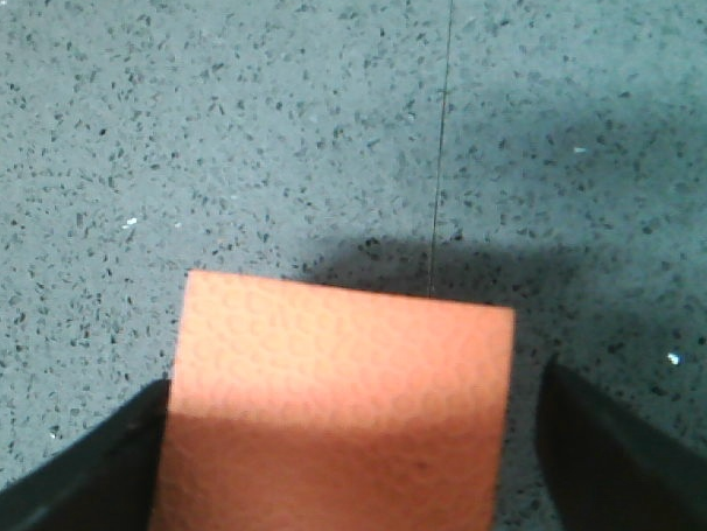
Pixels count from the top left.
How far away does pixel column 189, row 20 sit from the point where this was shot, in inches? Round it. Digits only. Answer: 7
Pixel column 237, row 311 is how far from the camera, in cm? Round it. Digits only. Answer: 11
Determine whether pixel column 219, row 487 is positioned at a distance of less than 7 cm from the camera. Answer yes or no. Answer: no
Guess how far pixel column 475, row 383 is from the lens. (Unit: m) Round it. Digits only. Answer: 0.10
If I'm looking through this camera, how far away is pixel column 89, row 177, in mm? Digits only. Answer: 186
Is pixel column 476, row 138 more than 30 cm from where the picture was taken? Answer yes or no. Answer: no
